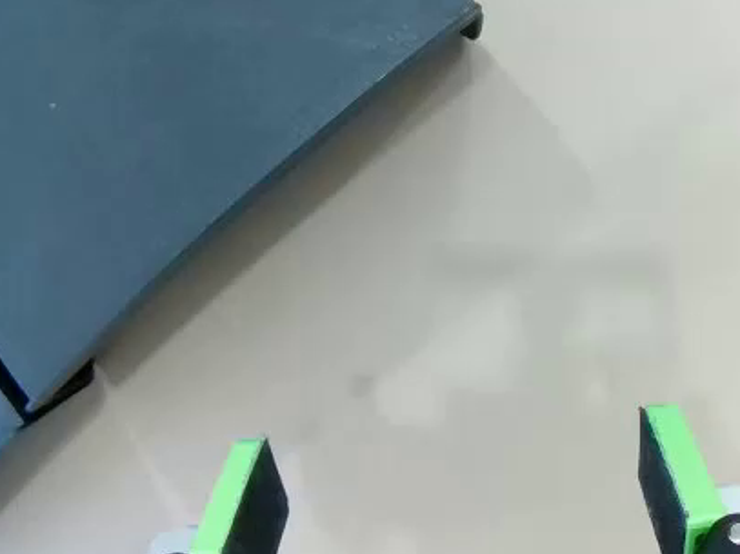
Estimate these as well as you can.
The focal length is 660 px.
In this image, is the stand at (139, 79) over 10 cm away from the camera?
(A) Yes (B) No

A

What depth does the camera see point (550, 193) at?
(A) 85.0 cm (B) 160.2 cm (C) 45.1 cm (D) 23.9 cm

D

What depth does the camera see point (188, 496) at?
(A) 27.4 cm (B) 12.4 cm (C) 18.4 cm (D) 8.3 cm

A

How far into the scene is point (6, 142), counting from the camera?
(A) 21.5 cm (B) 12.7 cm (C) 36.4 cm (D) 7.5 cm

A

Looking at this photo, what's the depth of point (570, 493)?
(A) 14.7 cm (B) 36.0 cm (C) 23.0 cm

C

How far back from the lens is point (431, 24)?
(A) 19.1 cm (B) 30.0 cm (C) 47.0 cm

A

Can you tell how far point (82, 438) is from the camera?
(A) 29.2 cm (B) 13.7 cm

A

